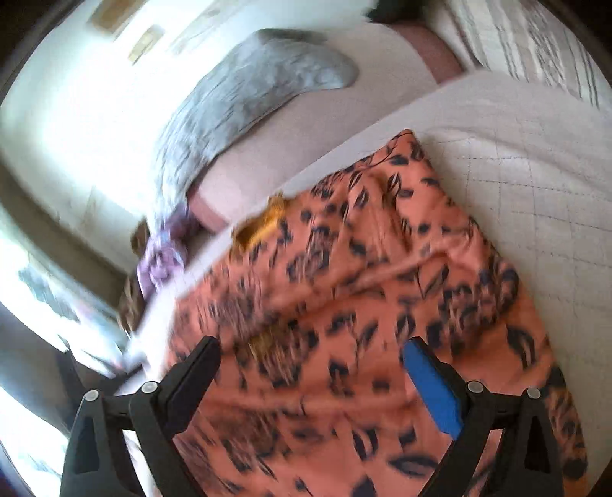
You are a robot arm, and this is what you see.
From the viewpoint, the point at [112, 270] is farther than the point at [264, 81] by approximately 65 cm.
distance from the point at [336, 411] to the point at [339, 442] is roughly 2 cm
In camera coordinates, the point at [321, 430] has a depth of 14 cm.
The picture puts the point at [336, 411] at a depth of 14 cm.
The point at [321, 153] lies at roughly 48 cm from the camera.
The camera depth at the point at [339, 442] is 12 cm.
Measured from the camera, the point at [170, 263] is 61 cm away.
